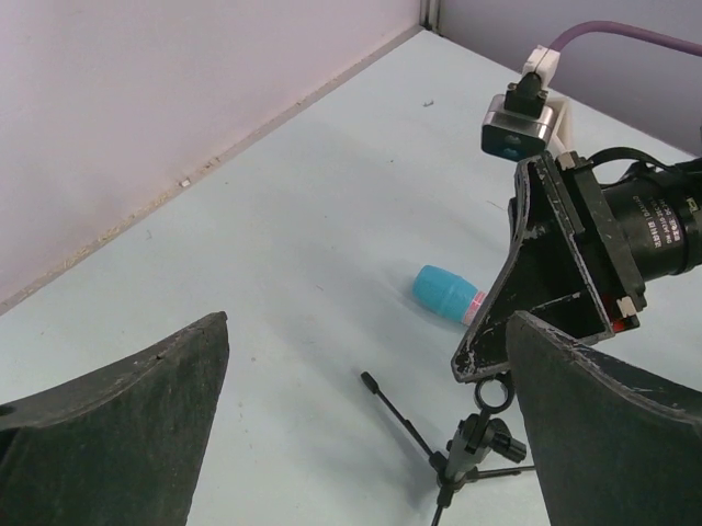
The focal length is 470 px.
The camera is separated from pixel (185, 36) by 534 mm.
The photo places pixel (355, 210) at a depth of 587 mm.
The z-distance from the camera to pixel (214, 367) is 138 mm.
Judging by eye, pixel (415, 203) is 587 mm from the camera.
